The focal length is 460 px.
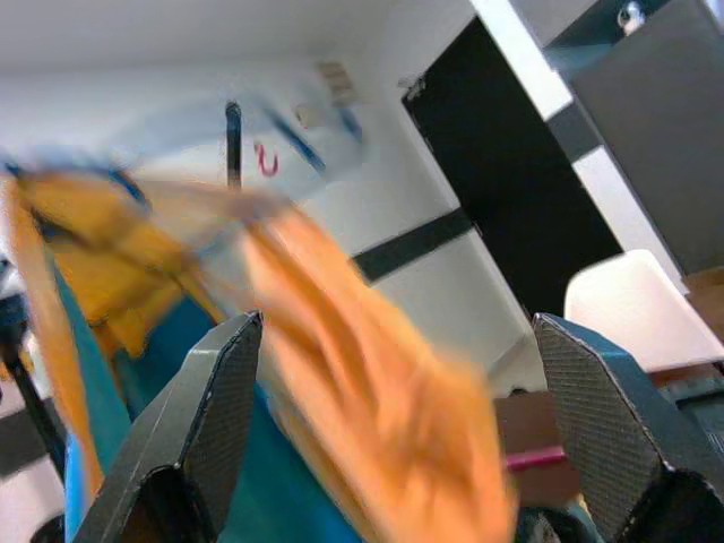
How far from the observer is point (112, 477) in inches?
2.64

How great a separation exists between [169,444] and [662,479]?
74 millimetres

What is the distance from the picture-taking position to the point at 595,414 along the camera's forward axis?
8.8 centimetres

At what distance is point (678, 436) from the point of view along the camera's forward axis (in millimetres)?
70

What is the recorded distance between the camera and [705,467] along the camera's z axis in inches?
2.53

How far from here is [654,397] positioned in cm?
7.8

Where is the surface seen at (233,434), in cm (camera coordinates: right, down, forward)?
(-2.4, 3.2, 8.7)

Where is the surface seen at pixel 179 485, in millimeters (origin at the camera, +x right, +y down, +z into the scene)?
(-27, 33, 70)

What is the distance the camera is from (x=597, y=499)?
0.293ft

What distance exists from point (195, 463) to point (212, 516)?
13 mm

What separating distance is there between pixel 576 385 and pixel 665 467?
3.0 centimetres

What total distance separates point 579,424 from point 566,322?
2.5cm

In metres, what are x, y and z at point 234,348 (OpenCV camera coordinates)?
(-0.025, 0.017, 0.094)

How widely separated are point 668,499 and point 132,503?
78 millimetres

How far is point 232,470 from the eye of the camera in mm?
87

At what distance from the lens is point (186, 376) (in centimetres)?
8.4

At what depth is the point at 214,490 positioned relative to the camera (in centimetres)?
7.9
